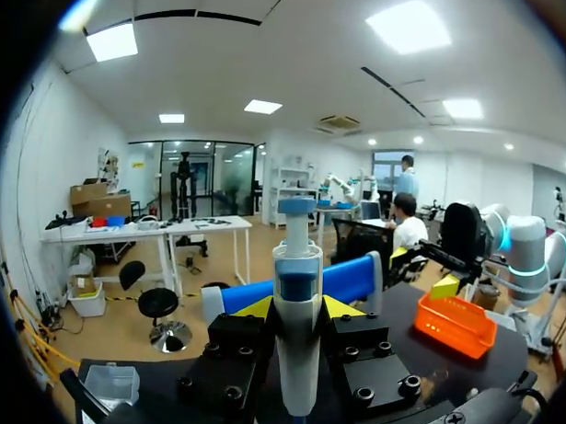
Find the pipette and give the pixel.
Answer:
(296,372)

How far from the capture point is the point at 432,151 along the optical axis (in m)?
4.01

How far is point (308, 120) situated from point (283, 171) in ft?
4.66

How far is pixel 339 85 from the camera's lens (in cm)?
230.2

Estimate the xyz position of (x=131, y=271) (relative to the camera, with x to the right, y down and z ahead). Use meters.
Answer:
(-1.047, 0.380, 0.987)

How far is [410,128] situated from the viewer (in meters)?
3.16

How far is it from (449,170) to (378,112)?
265.3 centimetres

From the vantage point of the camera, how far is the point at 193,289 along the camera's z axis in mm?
1881

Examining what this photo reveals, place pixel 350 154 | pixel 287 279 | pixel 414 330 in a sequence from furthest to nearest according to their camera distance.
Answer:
pixel 350 154 > pixel 414 330 > pixel 287 279

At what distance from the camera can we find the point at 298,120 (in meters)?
4.11

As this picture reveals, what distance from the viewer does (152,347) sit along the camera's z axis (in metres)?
0.95

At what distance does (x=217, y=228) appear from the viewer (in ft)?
5.23

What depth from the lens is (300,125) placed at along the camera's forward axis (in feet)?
14.69

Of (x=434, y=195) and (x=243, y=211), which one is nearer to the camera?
(x=434, y=195)

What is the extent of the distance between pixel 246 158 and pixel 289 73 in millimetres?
3908

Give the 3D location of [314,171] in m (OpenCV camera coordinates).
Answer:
(0.825, -1.088, 5.108)

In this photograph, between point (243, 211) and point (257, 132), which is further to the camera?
point (243, 211)

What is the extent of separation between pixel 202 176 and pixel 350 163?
450.3cm
